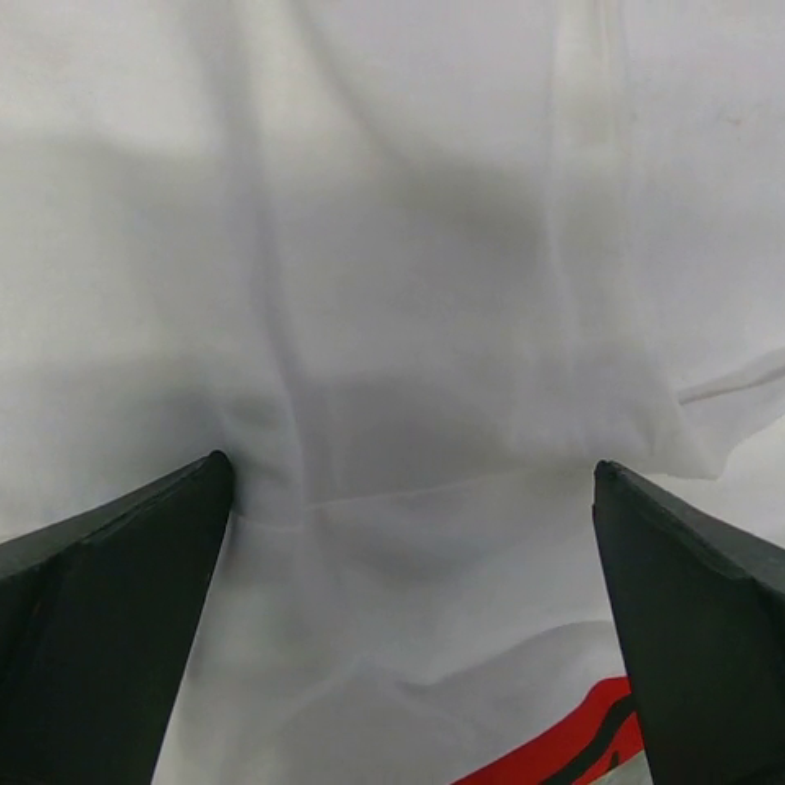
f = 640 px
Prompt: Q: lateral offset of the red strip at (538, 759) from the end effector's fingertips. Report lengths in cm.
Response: 4.3 to the right

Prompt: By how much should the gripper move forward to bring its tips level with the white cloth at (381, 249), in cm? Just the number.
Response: 4.4

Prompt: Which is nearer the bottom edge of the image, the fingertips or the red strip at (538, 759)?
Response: the red strip at (538, 759)

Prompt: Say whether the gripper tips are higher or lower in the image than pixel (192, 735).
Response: higher

